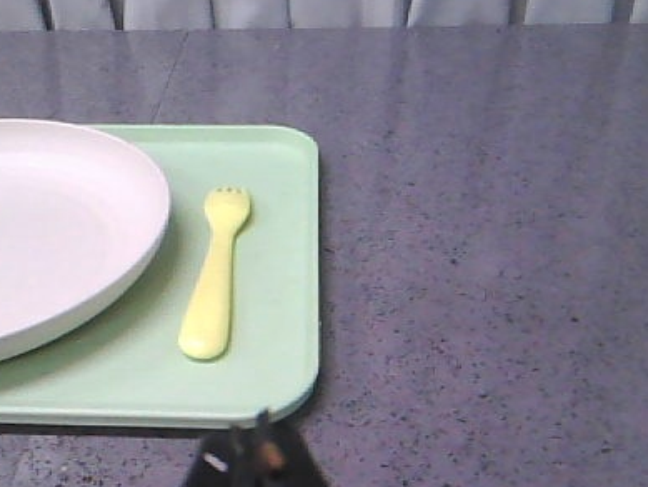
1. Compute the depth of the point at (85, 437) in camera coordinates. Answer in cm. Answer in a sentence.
The estimated depth of the point at (85, 437) from the camera is 32.2 cm.
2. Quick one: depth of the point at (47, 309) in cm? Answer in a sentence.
The point at (47, 309) appears at a camera distance of 38.2 cm.
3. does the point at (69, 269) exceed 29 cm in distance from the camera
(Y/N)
Y
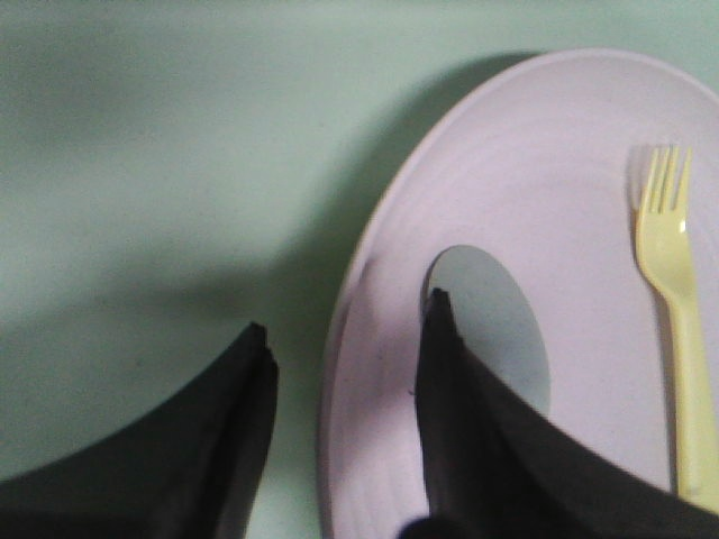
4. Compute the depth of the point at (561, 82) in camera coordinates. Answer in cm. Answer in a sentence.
The estimated depth of the point at (561, 82) from the camera is 17.4 cm.
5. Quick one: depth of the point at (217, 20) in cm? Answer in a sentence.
The point at (217, 20) appears at a camera distance of 14.8 cm.
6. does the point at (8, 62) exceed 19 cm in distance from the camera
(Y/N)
N
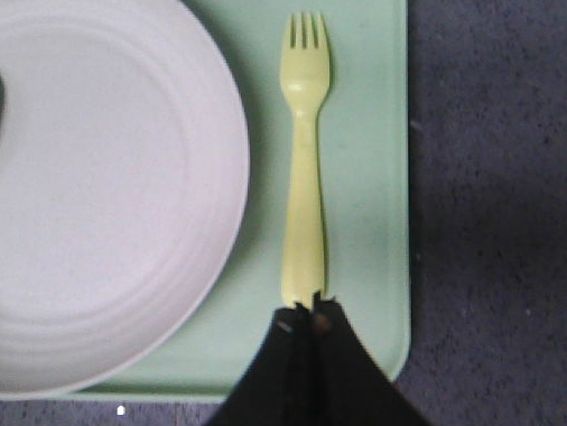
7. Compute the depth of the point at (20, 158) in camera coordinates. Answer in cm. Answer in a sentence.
The estimated depth of the point at (20, 158) from the camera is 29.5 cm.
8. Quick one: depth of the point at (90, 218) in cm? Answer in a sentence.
The point at (90, 218) appears at a camera distance of 29.1 cm.
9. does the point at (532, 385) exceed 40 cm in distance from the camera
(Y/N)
N
